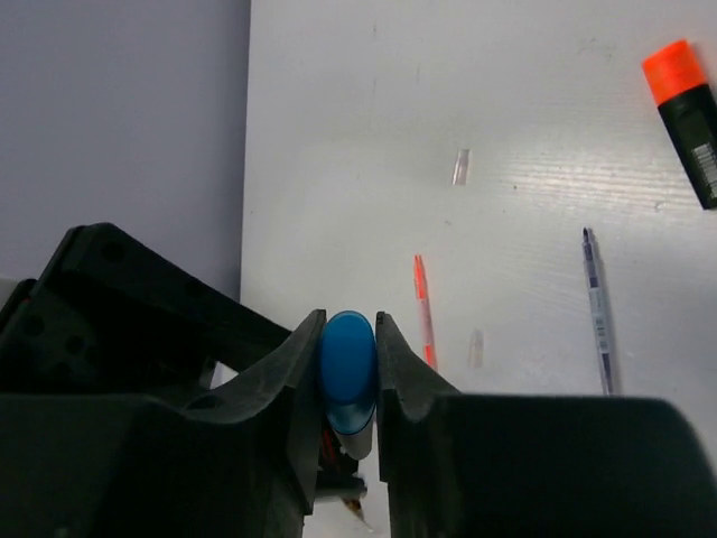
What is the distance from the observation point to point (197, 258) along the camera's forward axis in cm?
76.5

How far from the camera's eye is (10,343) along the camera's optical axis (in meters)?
0.136

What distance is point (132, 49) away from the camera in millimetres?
636

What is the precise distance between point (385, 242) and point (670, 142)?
0.913 ft

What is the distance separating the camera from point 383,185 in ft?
1.601

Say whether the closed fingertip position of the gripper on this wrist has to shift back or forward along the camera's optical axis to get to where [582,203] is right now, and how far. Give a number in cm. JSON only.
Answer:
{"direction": "forward", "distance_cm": 18.1}

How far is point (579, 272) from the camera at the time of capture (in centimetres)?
33.5

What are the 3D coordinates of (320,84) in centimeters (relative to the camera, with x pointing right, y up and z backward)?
(-6.1, 23.1, -55.9)

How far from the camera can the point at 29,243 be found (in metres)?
0.606

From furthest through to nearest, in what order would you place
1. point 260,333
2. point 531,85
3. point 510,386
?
point 510,386, point 531,85, point 260,333

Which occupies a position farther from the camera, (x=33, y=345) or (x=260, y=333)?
(x=260, y=333)

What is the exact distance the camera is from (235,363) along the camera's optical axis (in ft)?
0.631

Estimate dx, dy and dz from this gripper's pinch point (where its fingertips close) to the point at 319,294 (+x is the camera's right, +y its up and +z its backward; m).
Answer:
(-0.060, -0.019, -0.445)

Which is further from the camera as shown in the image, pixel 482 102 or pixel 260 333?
pixel 482 102

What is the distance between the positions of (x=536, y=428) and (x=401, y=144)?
1.492 ft

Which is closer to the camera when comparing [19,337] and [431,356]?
[19,337]

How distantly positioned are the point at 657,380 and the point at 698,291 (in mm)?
67

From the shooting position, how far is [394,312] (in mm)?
489

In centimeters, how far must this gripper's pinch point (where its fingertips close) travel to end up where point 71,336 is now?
9.8

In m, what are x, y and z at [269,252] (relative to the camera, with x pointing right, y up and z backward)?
(-0.155, 0.020, -0.689)

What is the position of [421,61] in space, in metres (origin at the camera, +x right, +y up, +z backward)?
(0.053, 0.204, -0.435)

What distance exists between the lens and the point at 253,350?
17.7cm

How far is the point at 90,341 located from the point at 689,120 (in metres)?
0.336

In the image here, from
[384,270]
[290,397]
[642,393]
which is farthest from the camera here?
[384,270]

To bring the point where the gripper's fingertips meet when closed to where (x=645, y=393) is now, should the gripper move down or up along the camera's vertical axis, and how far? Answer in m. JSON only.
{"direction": "down", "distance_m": 0.071}

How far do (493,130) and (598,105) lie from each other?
88mm

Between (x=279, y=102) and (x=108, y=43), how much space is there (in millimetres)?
253
